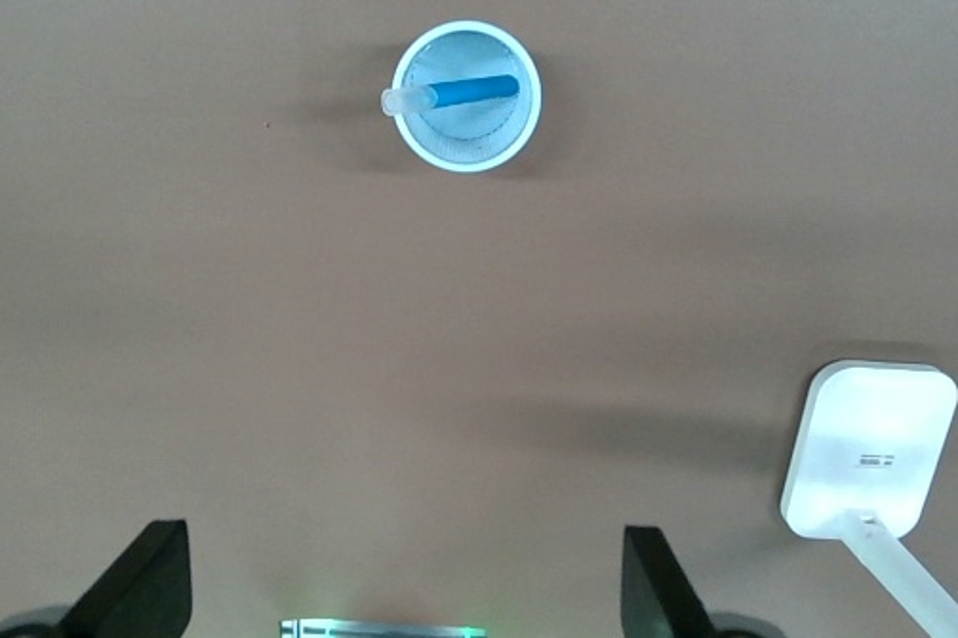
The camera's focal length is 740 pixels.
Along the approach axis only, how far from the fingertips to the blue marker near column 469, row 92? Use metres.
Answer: 0.338 metres
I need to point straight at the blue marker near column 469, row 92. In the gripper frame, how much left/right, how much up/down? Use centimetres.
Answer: Right 1.9 centimetres, then up 14.2 centimetres
